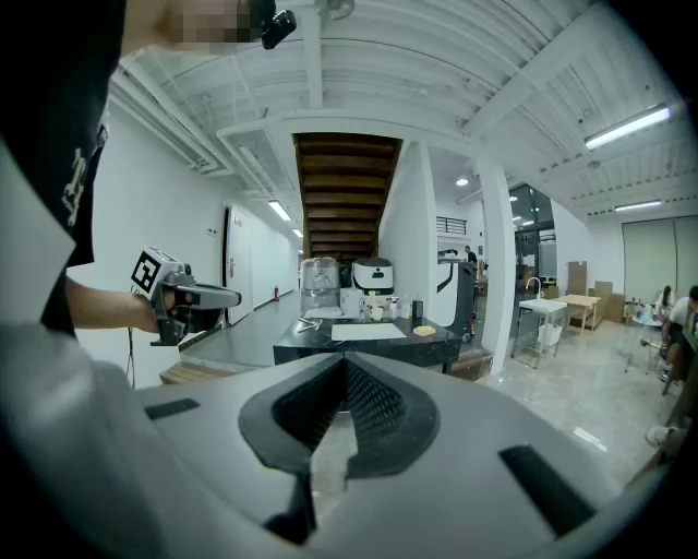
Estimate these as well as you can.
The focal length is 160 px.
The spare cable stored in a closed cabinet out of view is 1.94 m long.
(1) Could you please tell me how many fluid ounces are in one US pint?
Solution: 16 US fluid ounces
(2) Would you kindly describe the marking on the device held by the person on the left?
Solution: It has a square black-and-white marker, like a fiducial tag.
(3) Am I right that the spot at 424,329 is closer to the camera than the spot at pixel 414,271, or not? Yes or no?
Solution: Yes
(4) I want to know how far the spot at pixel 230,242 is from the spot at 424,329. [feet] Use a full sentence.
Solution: As the crow flies, the spot at pixel 230,242 to the spot at 424,329 is 9.7 feet.
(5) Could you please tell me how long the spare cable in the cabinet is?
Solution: The spare cable is 1.94 m long.
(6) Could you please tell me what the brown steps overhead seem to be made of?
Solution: They seem to be made of wood.
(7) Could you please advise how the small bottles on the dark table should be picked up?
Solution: Gently, upright, around the body
